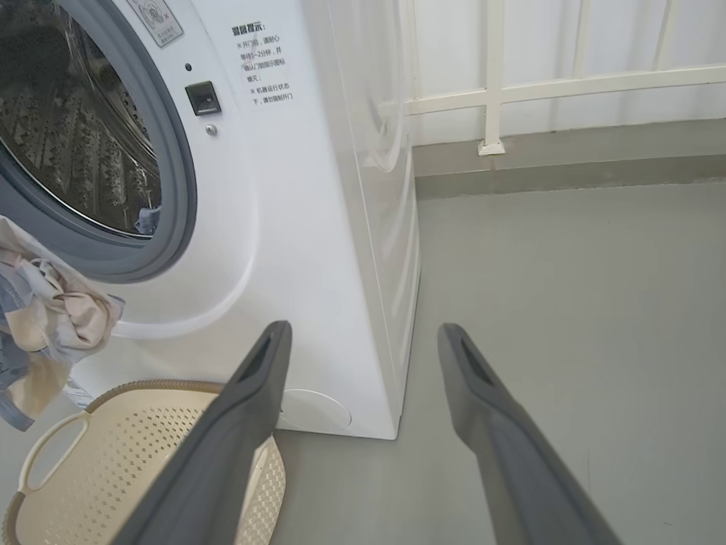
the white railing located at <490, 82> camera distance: 86.3 centimeters.
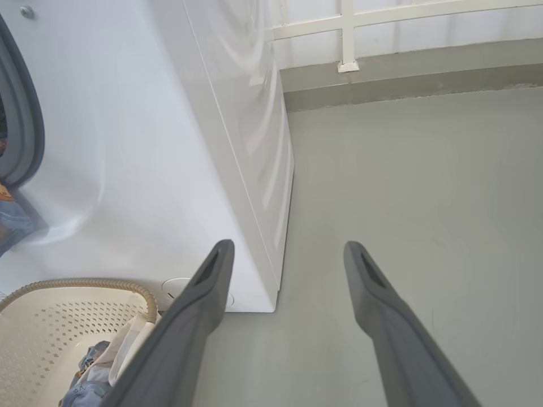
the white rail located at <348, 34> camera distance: 79.8 centimeters.
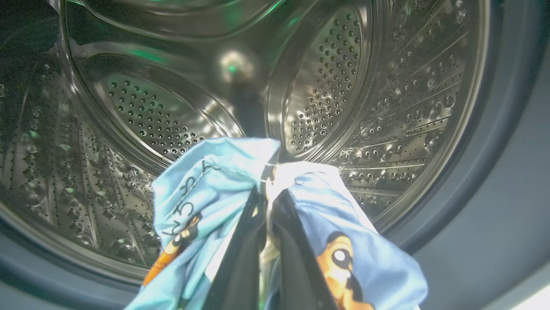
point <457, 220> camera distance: 13.0 centimeters.
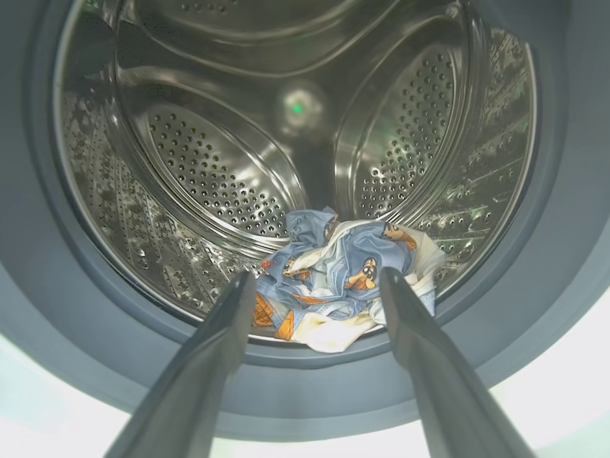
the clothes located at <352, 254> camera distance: 28.1 centimeters.
